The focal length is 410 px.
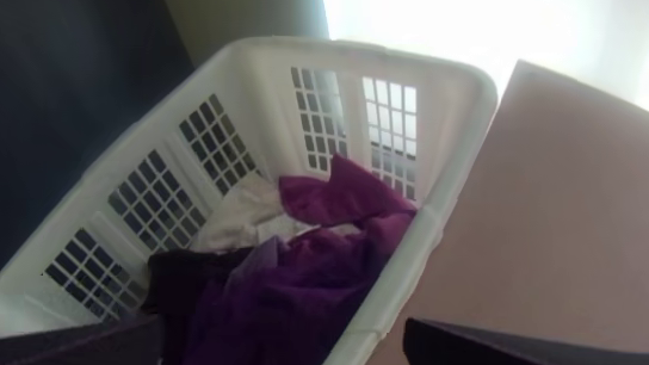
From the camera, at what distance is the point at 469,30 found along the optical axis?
24.75 inches

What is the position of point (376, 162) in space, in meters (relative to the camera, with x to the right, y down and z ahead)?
(0.080, -0.031, 0.629)

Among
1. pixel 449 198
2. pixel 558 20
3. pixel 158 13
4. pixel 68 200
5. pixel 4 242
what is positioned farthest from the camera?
pixel 158 13

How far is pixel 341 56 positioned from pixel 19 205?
0.851 metres

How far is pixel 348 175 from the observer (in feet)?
2.057

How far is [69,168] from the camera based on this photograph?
92.6 centimetres

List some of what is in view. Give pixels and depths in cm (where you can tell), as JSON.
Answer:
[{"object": "bundled purple cloth", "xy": [245, 348], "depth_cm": 34.6}, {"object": "white basket", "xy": [453, 122]}]

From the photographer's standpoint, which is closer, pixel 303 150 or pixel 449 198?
pixel 449 198

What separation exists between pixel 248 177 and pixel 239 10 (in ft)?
1.582

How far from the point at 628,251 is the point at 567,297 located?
84 mm

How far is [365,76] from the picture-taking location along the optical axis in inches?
20.91

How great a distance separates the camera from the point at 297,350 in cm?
31.6

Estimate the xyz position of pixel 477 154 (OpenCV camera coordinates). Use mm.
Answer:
(146, -29, 373)

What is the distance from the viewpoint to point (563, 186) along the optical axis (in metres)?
0.336

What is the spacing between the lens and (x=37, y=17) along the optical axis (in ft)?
2.451

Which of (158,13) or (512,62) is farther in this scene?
(158,13)

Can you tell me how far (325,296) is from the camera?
321mm

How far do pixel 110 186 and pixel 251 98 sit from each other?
25.8 cm
